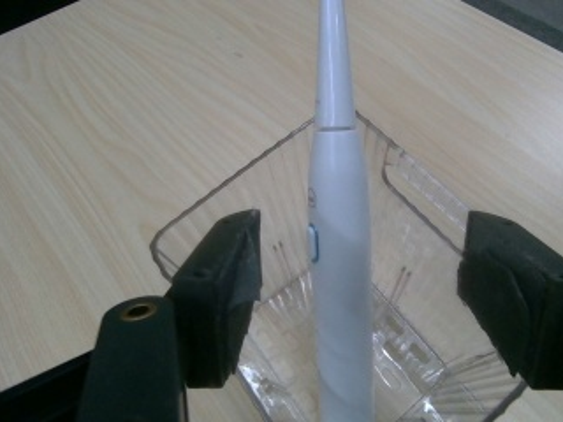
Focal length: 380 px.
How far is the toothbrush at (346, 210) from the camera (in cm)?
13.8
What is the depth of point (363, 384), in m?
0.16
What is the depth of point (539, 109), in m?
0.30
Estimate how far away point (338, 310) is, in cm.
14.7
